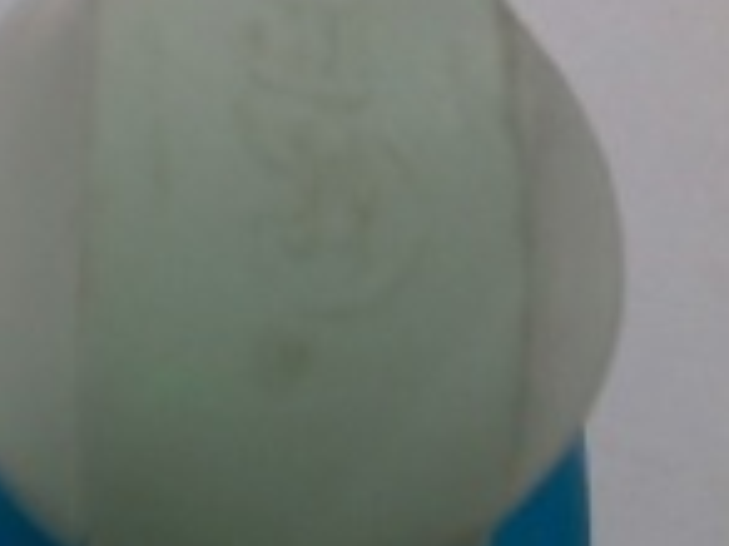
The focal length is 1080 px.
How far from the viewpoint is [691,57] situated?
29.7 centimetres

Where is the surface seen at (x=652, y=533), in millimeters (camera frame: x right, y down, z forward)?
(62, 58, 248)

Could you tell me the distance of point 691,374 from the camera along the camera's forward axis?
0.865 feet

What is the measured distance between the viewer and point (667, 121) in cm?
28.8

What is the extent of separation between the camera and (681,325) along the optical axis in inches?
10.55

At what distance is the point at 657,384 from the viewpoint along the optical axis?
261 mm

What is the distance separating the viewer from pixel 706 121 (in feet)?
0.952

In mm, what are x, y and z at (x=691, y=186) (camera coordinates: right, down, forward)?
(78, -20, 283)

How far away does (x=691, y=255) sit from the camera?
27.5 cm

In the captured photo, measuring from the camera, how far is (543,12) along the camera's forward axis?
11.53 inches

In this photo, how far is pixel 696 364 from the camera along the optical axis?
0.265 m

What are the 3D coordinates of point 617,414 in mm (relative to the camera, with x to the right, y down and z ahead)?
(56, 33, 256)
